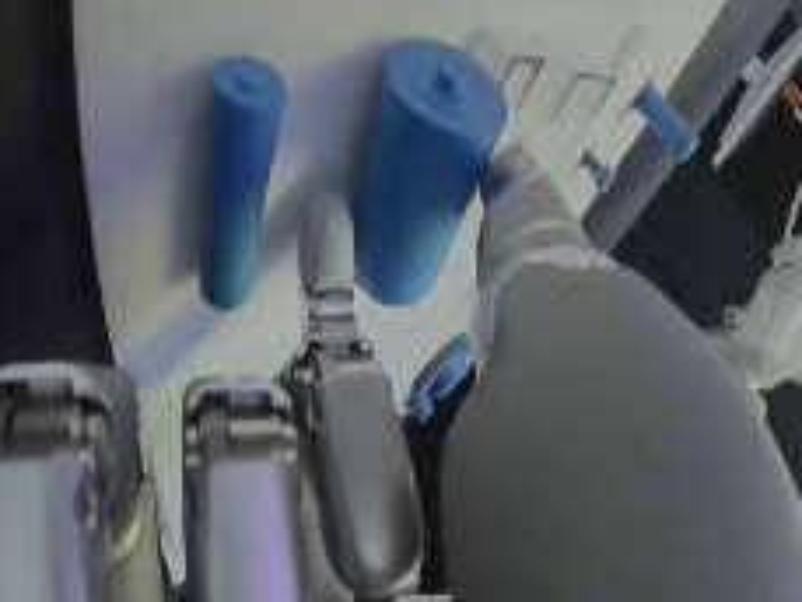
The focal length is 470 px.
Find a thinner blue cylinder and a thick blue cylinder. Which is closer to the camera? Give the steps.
Thinner blue cylinder: pixel (236, 173), depth ~ 8.7 cm
Thick blue cylinder: pixel (436, 166), depth ~ 11.5 cm
Comparison: 8.7 < 11.5
Answer: thinner blue cylinder
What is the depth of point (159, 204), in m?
0.096
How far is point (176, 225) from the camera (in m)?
0.104
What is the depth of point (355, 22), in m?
0.102
